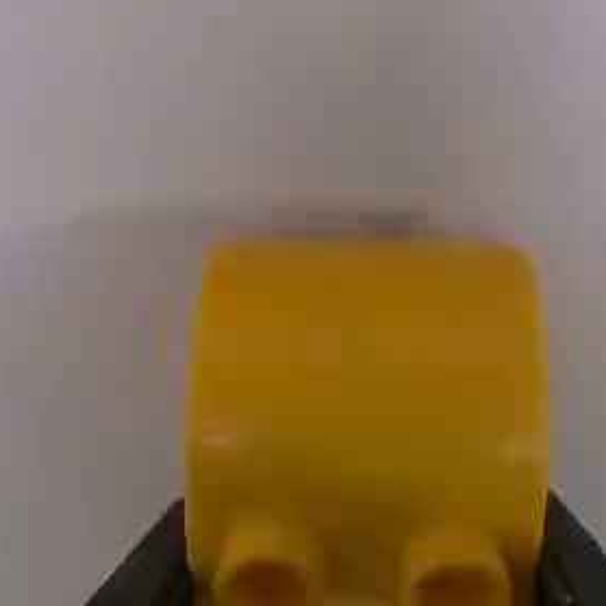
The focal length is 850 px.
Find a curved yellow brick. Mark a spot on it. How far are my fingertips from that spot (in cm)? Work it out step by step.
Where the fingertips would meet: at (363, 539), depth ~ 9.5 cm
Curved yellow brick: at (368, 355), depth ~ 7.7 cm
Forward = object depth - fingertip depth = 7.7 - 9.5 = -1.8 cm
Right of the fingertips ~ 0.0 cm
Down from the fingertips ~ -2.3 cm
Straight-line distance = sqrt(forward**2 + right**2 + down**2) = sqrt((-1.8)**2 + 0.0**2 + (-2.3)**2) = 2.9 cm
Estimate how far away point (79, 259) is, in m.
0.098
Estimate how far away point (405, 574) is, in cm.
7.6
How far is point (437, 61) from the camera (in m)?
0.092
